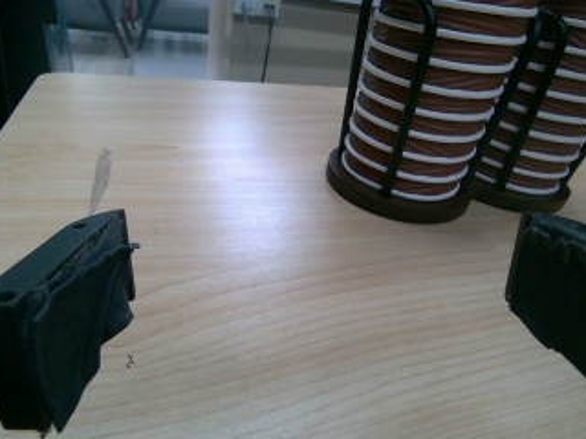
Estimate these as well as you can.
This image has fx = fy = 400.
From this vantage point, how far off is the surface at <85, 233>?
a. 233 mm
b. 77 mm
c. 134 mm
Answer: b
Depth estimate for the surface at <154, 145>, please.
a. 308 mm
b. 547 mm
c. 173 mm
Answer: a
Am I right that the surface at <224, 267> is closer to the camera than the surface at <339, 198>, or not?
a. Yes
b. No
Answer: a
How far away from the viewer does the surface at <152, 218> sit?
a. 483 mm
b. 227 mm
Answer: b
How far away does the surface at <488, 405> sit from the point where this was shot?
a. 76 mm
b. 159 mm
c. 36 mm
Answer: b
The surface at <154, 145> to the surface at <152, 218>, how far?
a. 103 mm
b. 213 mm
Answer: a
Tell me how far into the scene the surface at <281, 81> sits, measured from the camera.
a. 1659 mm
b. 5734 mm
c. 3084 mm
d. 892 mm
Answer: a
